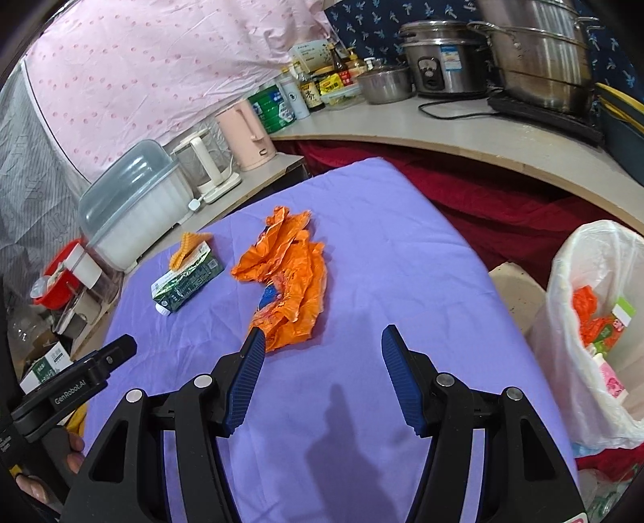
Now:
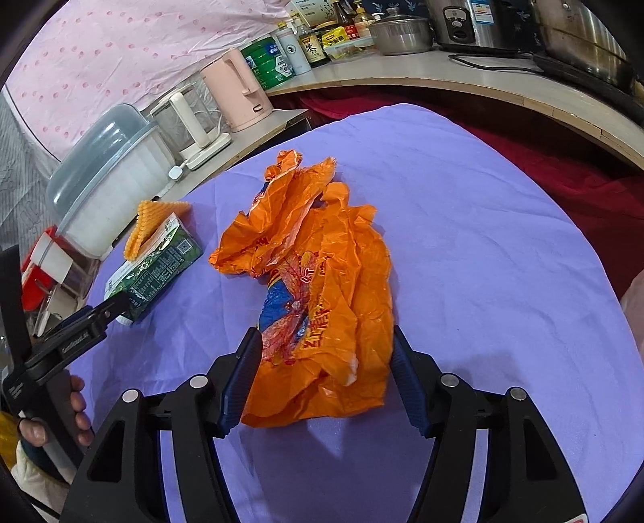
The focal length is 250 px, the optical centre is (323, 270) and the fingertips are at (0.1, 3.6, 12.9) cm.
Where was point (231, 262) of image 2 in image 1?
[244, 274]
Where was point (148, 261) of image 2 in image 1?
[188, 271]
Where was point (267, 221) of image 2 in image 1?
[266, 250]
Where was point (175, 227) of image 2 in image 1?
[207, 251]
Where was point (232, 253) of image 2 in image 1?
[246, 268]
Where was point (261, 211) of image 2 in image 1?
[263, 245]
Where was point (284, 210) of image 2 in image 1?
[276, 244]
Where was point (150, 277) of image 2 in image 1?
[188, 282]
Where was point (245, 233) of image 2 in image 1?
[254, 257]
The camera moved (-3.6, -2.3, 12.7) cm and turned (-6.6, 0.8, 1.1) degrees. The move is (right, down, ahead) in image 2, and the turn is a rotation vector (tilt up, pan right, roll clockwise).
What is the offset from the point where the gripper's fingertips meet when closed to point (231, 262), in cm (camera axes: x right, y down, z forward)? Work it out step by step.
In image 1: (244, 274)
Lens distortion: small
Without the rotation = (244, 274) rotated by (6.6, -0.8, -1.1) degrees = (240, 247)
Disparity in y = 247 - 262 = -15 px
Pixels from centre = 247 - 270 = -23 px
Depth = (focal length * move down - pixels from centre * move ahead) / disparity = (250 * (-2.3) - (-23) * 12.7) / (-15) = (-575 - (-292.1)) / (-15) = -282.9 / (-15) = 18.9 cm
Right of the camera ~ -7.3 cm
Down from the camera ~ -0.6 cm
From the fingertips = (right, down, depth) - fingertips = (-7.3, -0.6, 18.9) - (0.1, 3.6, 12.9) = (-7.4, -4.2, 6.0) cm
Between the fingers? no
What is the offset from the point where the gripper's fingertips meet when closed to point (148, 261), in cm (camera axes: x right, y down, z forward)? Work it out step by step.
In image 1: (188, 271)
Lens distortion: too large to triangulate
Depth ~ 19.7 cm
Right of the camera ~ -16.9 cm
Down from the camera ~ -0.8 cm
From the fingertips = (right, down, depth) - fingertips = (-16.9, -0.8, 19.7) - (0.1, 3.6, 12.9) = (-17.0, -4.4, 6.8) cm
Between the fingers? no
